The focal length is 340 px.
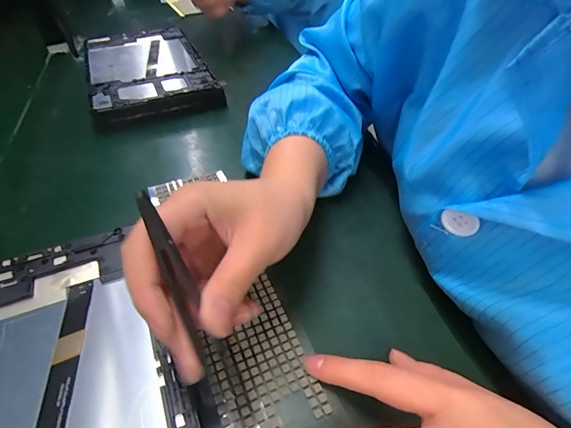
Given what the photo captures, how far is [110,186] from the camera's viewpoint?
33.4cm

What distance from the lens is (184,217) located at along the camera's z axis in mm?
166

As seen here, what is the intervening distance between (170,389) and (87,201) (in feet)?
0.739

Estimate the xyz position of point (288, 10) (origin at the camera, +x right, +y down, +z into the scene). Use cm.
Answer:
(0.5, -38.7, 64.6)

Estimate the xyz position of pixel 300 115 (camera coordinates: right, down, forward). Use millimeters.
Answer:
(12, -78, 270)

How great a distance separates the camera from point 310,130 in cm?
26.7

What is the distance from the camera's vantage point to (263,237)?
0.174m

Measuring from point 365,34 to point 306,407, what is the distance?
0.258 m

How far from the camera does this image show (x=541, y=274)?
164 millimetres

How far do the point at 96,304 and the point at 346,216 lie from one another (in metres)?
0.196

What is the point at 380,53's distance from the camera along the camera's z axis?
9.68 inches

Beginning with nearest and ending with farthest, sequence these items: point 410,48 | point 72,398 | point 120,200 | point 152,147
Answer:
point 72,398
point 410,48
point 120,200
point 152,147

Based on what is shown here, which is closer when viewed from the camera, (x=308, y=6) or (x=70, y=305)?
(x=70, y=305)

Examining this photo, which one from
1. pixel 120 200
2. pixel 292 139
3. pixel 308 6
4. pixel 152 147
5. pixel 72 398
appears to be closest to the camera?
pixel 72 398

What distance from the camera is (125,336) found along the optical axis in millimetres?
192

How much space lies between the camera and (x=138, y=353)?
0.607ft

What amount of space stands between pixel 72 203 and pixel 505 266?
1.144ft

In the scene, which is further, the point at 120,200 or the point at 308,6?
the point at 308,6

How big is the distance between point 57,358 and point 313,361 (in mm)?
140

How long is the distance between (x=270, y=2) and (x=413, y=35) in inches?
19.76

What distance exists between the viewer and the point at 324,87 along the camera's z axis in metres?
0.291

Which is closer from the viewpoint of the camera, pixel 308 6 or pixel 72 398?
pixel 72 398

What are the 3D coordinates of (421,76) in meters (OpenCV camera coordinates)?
(0.092, -0.093, 0.229)
